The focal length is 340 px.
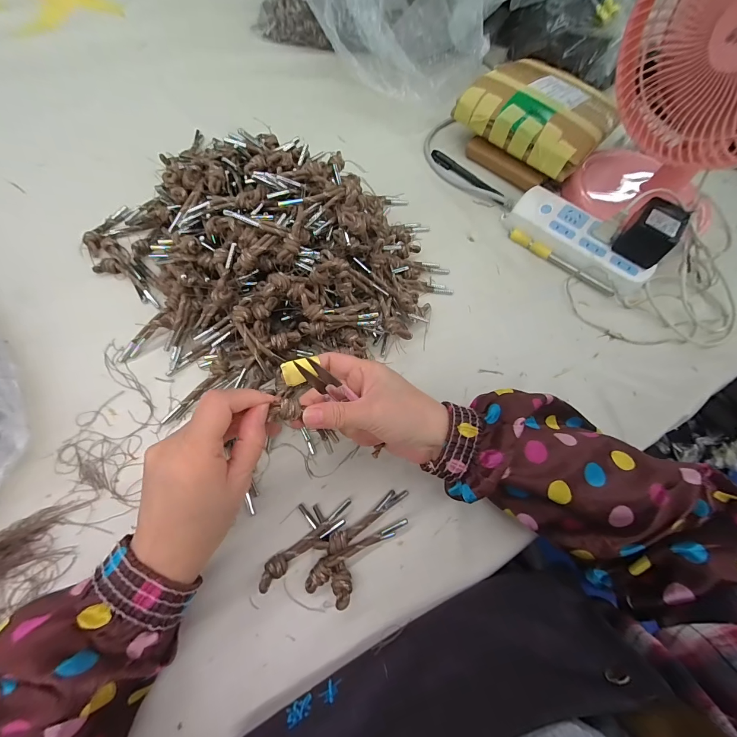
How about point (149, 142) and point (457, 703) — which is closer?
point (457, 703)

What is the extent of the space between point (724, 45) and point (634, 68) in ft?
0.248

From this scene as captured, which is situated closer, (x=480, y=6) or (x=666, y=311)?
(x=666, y=311)

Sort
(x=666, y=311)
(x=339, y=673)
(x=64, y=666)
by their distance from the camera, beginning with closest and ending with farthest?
(x=64, y=666) → (x=339, y=673) → (x=666, y=311)

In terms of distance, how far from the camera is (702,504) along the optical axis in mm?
247

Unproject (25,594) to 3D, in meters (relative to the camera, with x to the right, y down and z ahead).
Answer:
(-0.262, 0.172, 0.258)

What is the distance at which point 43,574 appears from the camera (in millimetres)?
263

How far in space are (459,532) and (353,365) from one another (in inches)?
6.90

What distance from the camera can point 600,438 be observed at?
0.282 m

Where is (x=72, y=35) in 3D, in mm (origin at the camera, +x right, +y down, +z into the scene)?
(-509, -573, 582)

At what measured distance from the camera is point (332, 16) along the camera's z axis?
0.482 m

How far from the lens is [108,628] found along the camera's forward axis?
0.186m

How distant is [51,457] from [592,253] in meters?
0.614

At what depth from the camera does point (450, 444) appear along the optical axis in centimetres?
25.2

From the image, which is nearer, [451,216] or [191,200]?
[191,200]

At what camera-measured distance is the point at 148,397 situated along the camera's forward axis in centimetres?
32.9

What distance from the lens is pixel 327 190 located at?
34.5 centimetres

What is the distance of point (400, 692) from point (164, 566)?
163 millimetres

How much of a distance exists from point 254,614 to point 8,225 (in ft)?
1.664

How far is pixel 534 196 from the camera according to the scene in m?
0.453

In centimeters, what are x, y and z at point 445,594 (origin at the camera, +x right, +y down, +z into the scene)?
(6.3, 18.5, 27.6)

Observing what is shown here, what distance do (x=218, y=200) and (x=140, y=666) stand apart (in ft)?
1.196

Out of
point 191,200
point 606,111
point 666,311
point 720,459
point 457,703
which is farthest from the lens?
point 720,459
